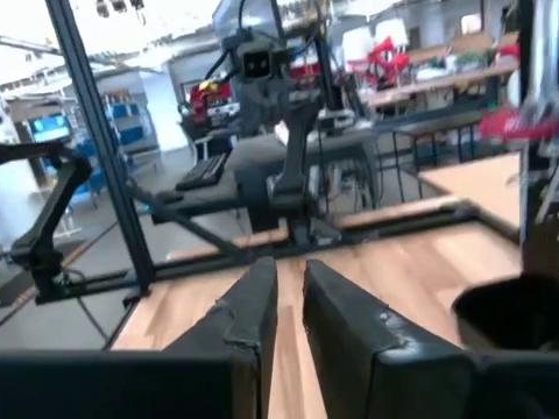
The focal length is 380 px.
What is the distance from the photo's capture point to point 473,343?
385mm

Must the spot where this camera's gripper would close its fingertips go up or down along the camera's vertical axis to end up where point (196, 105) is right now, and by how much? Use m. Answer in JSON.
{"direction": "up", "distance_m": 0.179}

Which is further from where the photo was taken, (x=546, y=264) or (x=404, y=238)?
(x=404, y=238)

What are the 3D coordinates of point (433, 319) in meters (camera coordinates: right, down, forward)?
(0.209, 0.150, 0.526)

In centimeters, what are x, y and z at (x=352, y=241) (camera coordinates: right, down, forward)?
(15.2, 6.8, 81.0)

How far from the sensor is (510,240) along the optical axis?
2.291 ft

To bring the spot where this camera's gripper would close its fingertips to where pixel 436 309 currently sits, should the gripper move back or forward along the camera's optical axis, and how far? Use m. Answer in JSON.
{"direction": "forward", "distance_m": 0.437}

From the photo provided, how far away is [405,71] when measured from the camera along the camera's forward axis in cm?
332.0

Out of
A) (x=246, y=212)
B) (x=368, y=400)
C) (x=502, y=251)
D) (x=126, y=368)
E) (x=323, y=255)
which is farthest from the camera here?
(x=246, y=212)

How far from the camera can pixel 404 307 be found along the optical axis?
562mm

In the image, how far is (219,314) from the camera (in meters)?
0.070

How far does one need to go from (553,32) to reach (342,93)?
4.005 feet

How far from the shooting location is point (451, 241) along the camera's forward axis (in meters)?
0.734

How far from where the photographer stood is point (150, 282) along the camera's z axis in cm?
83.3

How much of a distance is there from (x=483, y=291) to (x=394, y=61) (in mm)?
3286

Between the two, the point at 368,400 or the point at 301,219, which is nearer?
the point at 368,400

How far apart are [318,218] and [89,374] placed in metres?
0.846

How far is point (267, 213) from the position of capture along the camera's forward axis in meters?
1.220

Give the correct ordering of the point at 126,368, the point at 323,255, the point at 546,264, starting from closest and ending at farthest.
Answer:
the point at 126,368
the point at 546,264
the point at 323,255

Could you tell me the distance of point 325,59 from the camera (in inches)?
56.82

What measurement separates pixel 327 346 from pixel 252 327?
2.4 centimetres

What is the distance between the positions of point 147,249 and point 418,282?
560mm

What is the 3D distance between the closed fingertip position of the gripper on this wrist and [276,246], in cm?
75.8

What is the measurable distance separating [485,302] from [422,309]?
0.137m

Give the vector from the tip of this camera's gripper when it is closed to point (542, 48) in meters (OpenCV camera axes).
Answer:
(0.215, -0.153, 0.218)

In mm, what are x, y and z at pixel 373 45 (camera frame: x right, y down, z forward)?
(795, -1403, 3287)

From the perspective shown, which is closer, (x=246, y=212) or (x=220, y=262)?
(x=220, y=262)
